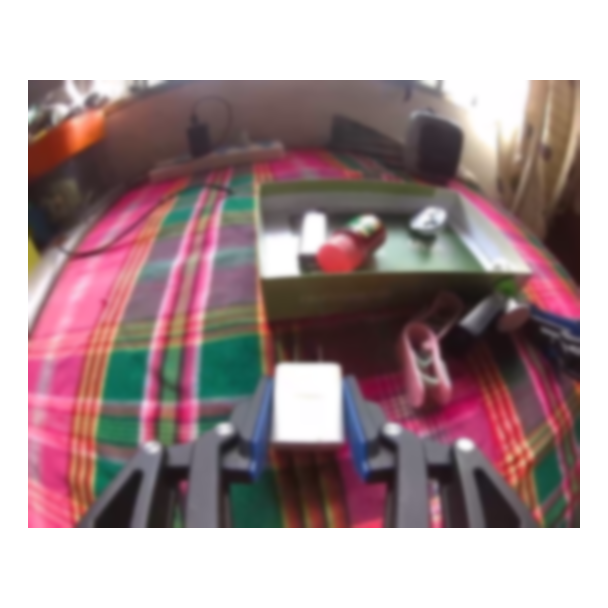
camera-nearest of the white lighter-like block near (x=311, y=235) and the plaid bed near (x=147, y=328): the plaid bed
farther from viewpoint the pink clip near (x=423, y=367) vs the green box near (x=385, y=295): the green box
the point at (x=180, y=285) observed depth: 17.5 centimetres
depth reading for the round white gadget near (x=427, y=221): 21.6 centimetres
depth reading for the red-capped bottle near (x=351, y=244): 15.9 centimetres
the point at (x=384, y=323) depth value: 15.4 centimetres
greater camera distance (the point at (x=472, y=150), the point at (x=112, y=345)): the point at (x=472, y=150)
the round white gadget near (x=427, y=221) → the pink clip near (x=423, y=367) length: 16.3 centimetres
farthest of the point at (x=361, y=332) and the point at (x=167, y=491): the point at (x=361, y=332)
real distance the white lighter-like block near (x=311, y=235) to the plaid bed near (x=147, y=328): 14.6 centimetres
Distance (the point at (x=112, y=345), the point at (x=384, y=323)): 19.4 centimetres
